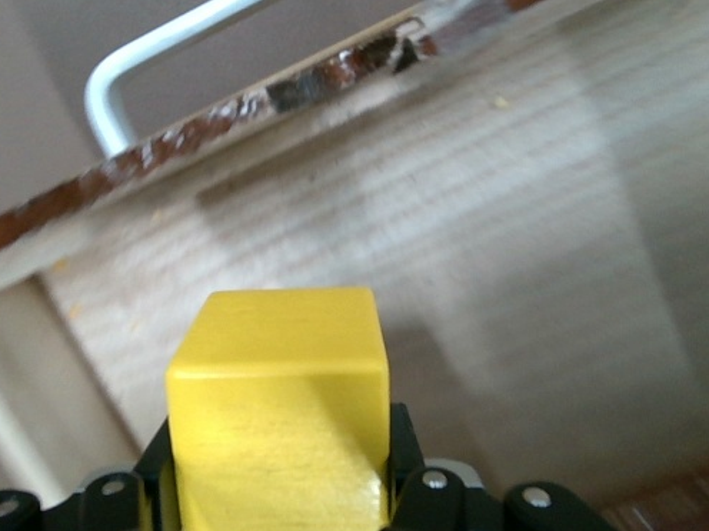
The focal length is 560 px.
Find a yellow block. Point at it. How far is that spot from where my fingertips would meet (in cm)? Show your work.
Where the fingertips would meet: pixel (288, 430), depth ≈ 16.4 cm
Yellow block: pixel (279, 373), depth ≈ 12.4 cm
Ahead = object depth - fingertip depth = 12.4 - 16.4 = -4.0 cm
Right of the fingertips ≈ 0.1 cm
Down from the fingertips ≈ -2.7 cm
Total distance = √(ahead² + right² + down²) = √((-4.0)² + 0.1² + (-2.7)²) = 4.8 cm
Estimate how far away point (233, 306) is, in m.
0.16
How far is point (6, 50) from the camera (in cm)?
31.3
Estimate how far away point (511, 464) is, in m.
0.25
